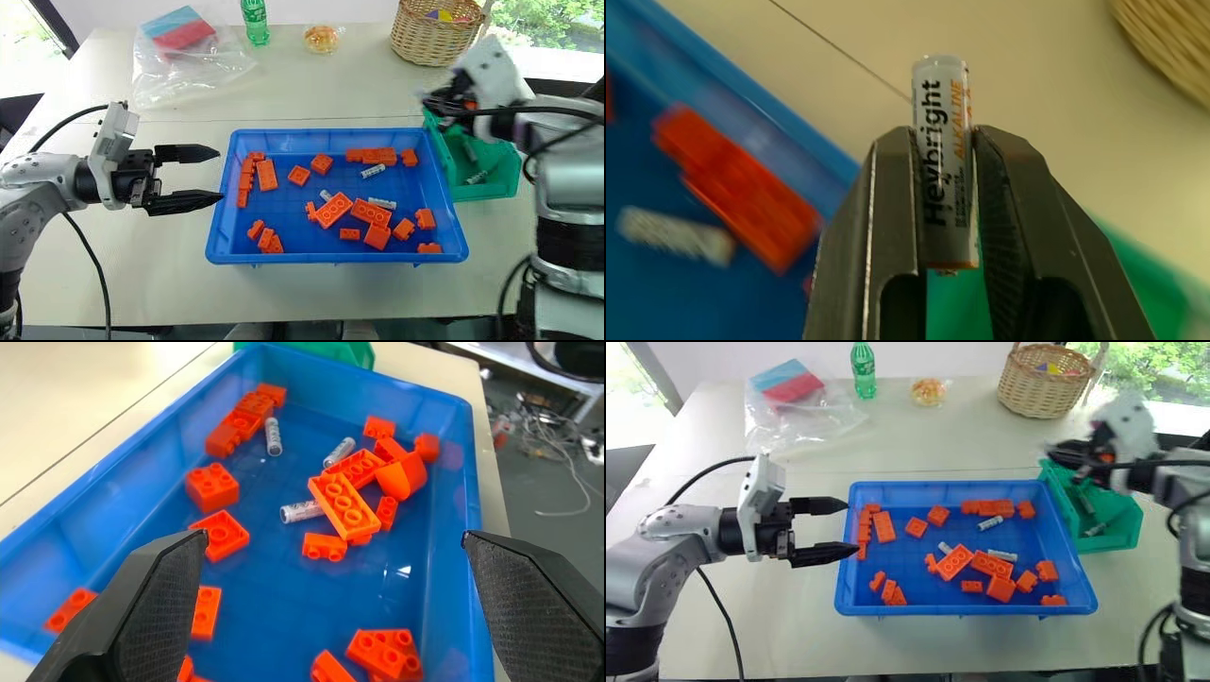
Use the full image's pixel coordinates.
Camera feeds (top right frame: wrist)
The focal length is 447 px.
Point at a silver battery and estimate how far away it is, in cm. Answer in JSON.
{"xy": [943, 171], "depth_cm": 9.0}
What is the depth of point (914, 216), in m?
0.064
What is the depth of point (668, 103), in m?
0.216
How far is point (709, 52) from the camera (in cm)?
18.7
